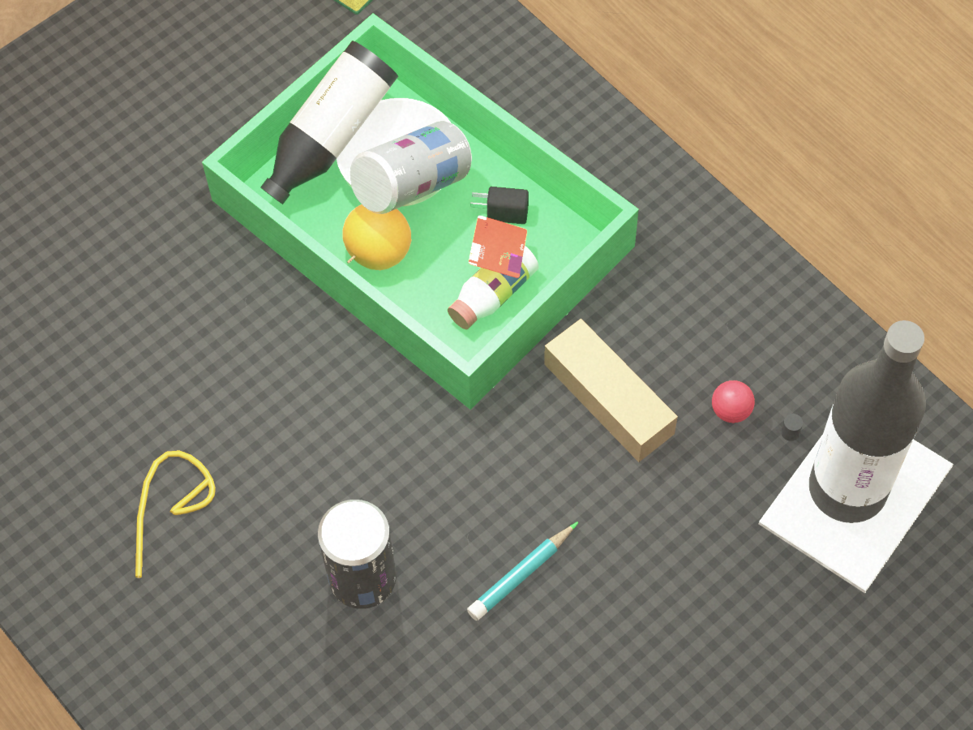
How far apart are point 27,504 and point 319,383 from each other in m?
0.317

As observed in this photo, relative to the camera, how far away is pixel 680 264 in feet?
6.627

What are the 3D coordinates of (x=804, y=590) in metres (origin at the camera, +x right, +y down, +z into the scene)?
(0.309, 0.219, 1.849)

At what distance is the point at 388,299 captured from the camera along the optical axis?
1.919 m

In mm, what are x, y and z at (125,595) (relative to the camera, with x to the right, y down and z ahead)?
(-353, 225, 1857)

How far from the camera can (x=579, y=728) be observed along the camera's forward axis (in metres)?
1.789

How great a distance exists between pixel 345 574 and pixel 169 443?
0.279m

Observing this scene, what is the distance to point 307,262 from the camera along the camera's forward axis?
6.506ft

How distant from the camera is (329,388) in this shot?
1.957 metres

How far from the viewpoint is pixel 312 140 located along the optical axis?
1.980m

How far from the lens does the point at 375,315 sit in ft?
6.387

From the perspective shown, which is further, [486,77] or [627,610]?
[486,77]

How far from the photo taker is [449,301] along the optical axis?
6.560 feet

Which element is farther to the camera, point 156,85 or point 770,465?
point 156,85

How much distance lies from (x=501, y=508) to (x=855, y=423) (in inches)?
16.14

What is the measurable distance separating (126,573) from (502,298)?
0.471 m

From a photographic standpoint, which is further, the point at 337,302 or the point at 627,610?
the point at 337,302
